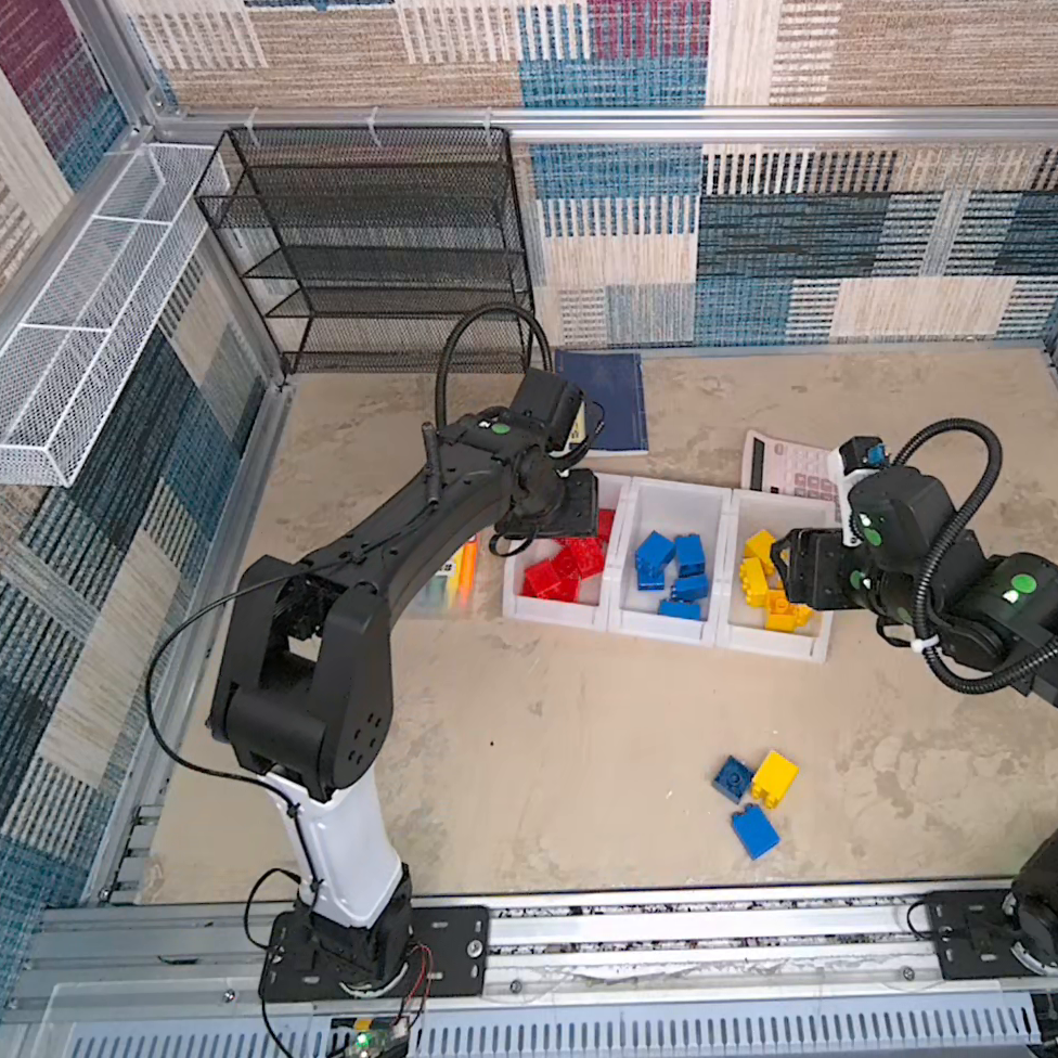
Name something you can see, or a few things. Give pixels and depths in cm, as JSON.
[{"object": "blue lego", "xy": [752, 828], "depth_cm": 82.3}, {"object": "white wire mesh basket", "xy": [33, 408], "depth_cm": 71.9}, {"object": "black wire shelf rack", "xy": [366, 247], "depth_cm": 111.2}, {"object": "aluminium rail front", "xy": [813, 973], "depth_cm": 74.1}]
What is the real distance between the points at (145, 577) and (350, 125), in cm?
56.5
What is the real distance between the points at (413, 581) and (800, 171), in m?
0.743
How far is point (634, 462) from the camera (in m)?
1.108
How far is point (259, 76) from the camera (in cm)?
92.4
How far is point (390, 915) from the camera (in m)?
0.658
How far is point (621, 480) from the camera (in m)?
0.979
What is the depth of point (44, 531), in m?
0.789
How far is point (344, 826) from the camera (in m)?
0.569
